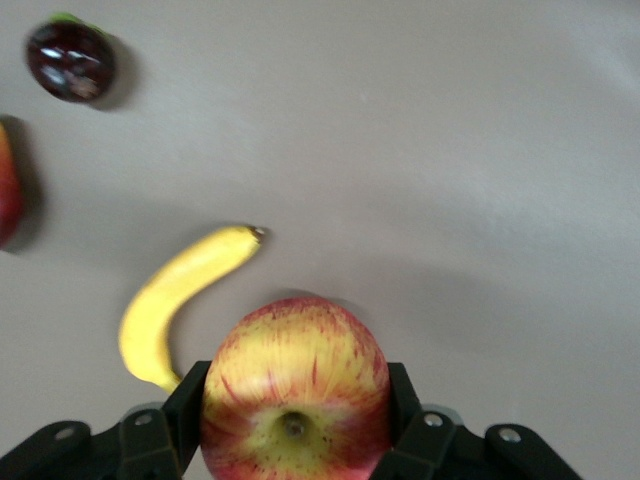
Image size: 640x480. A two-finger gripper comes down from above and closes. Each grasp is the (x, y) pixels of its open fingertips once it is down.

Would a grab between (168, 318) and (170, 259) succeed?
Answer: No

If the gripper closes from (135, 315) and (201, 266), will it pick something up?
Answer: No

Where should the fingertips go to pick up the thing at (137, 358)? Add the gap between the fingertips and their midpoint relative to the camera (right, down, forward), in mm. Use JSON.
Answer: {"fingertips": [[142, 273], [196, 304]], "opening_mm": 58, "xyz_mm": [-145, 42, 364]}

